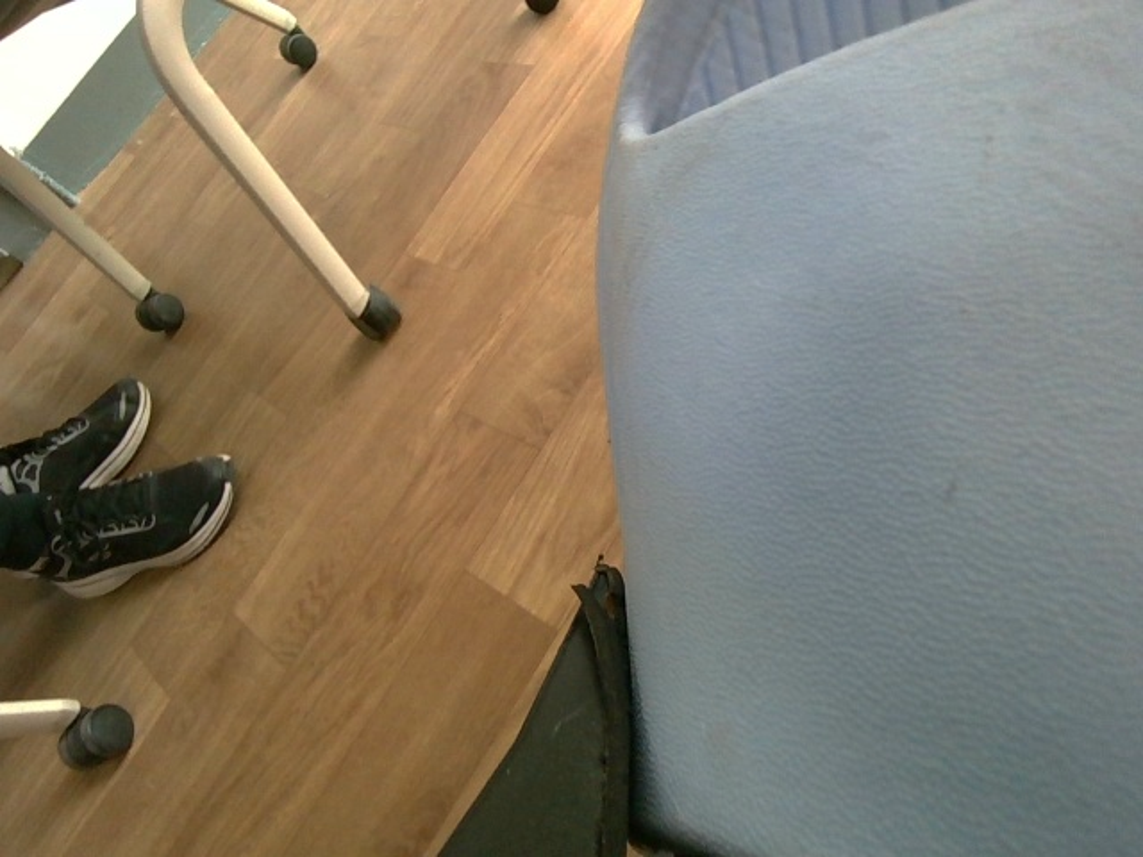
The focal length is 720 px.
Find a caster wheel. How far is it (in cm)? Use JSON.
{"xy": [100, 736], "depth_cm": 73.0}
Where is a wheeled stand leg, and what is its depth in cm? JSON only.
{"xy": [370, 311], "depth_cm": 73.7}
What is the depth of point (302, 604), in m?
0.70
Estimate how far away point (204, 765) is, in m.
0.67
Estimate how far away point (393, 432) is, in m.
0.75
